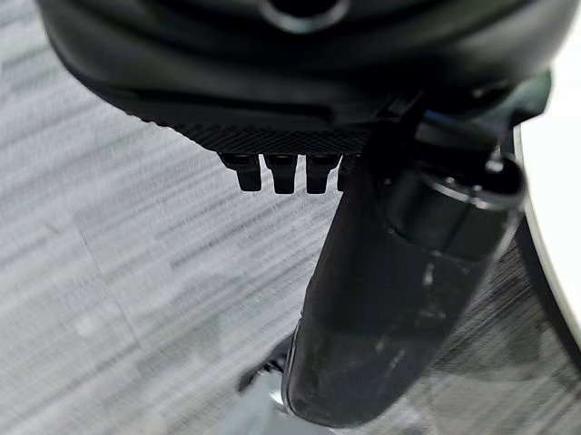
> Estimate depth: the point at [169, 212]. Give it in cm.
Depth: 58.6 cm.
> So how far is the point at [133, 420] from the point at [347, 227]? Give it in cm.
Around 66.1 cm, point to point.
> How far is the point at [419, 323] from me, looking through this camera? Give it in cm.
5.9 cm or so.
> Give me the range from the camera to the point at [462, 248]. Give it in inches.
I'd say 2.0 in.
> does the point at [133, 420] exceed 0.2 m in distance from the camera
Yes
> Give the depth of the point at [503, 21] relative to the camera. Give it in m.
It's roughly 0.040 m from the lens.
